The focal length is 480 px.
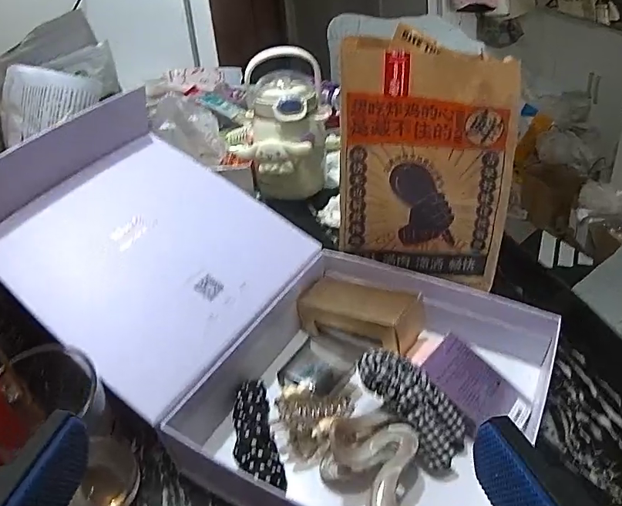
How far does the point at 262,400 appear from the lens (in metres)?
0.332

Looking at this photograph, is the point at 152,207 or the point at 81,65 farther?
the point at 81,65

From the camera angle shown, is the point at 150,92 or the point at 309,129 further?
the point at 150,92

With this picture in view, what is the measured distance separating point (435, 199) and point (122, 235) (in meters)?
0.267

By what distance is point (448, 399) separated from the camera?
0.308 meters

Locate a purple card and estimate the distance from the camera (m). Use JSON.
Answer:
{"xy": [469, 376], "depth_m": 0.325}

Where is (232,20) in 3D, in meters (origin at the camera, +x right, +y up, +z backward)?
(-0.613, 1.914, -3.515)

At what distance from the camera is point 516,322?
36.0 centimetres

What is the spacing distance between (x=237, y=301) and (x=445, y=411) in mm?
175

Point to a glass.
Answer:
(107,480)

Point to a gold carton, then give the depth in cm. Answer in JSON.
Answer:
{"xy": [361, 310], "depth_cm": 37.0}

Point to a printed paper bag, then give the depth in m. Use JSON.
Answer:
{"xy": [426, 175], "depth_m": 0.393}

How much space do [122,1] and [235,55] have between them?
9.928 feet

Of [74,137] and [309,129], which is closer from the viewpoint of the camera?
[74,137]

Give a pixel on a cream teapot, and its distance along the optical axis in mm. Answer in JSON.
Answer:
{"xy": [284, 129], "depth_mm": 555}

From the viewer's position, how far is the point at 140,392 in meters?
0.288

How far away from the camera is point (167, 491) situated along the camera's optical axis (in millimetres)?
296

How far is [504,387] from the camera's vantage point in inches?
12.71

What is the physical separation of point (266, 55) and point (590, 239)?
4.661 ft

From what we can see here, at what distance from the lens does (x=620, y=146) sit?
4.997ft

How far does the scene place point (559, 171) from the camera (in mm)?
1743

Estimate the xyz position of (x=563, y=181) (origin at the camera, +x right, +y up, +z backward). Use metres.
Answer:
(1.014, 0.295, -1.697)
